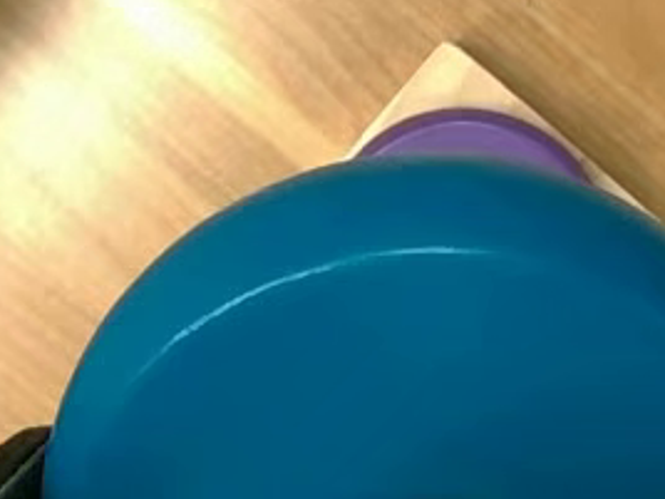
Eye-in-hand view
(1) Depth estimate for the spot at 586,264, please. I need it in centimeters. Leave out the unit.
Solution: 7
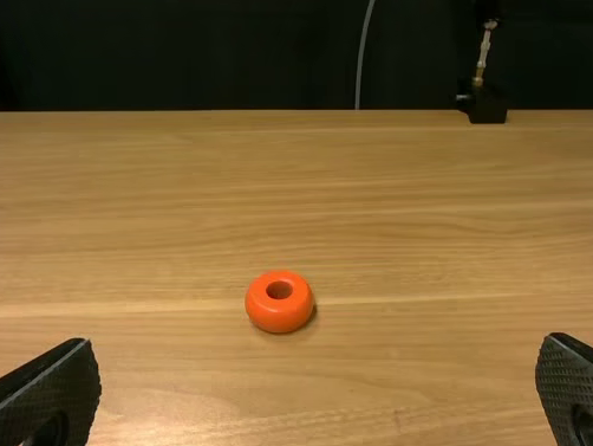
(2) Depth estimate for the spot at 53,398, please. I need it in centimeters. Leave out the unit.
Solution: 7
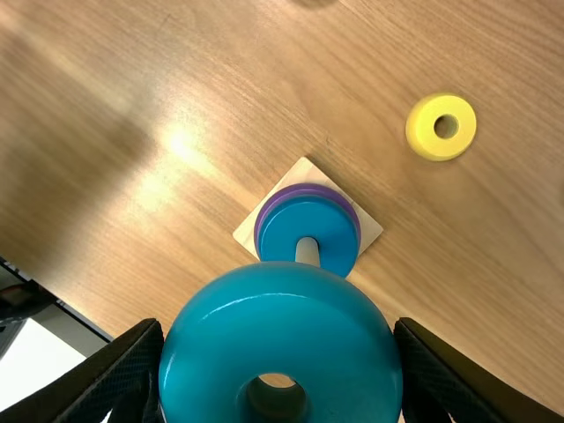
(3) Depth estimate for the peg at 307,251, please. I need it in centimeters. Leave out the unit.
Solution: 20
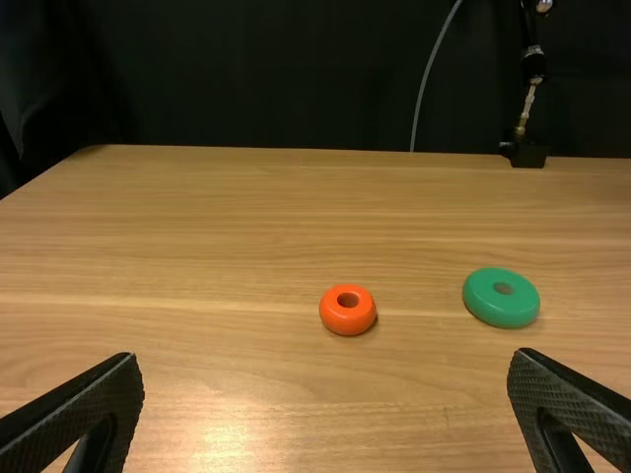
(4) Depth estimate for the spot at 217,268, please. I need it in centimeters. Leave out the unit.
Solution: 36
